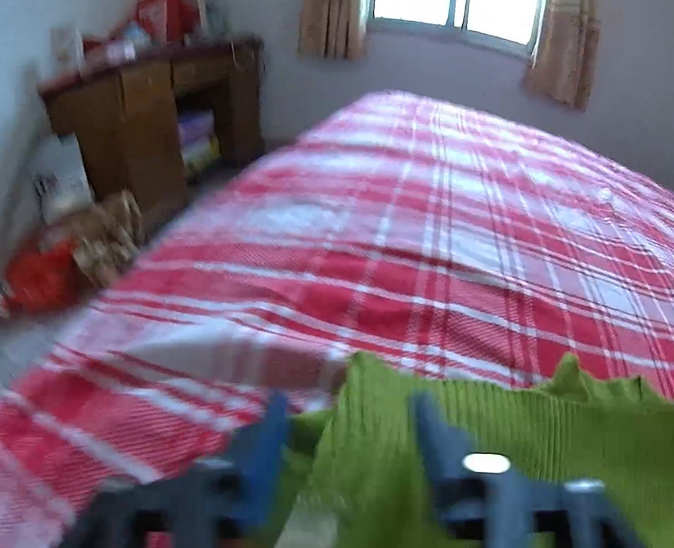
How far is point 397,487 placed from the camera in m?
0.109

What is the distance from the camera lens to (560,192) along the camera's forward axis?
1.558 feet

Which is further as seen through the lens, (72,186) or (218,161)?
(218,161)

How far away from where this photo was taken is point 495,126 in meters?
0.841

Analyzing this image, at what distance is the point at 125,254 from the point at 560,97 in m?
2.137

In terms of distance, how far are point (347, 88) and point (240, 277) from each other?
188.6cm

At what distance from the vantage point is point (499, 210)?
0.371 meters

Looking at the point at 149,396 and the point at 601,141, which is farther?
the point at 601,141

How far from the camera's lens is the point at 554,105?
147.2cm

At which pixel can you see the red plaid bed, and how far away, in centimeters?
(470, 244), 29.4 centimeters

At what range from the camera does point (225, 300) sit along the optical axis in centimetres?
21.7

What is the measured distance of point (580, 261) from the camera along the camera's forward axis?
0.307m

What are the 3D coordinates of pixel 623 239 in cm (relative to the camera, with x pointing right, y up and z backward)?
(41.8, 6.5, -37.1)

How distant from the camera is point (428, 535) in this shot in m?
0.097

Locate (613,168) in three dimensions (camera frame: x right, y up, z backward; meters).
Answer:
(0.863, 0.365, -0.786)

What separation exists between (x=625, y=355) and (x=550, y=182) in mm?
399

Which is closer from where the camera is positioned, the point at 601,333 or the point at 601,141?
the point at 601,333

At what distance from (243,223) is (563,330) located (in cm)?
29.0
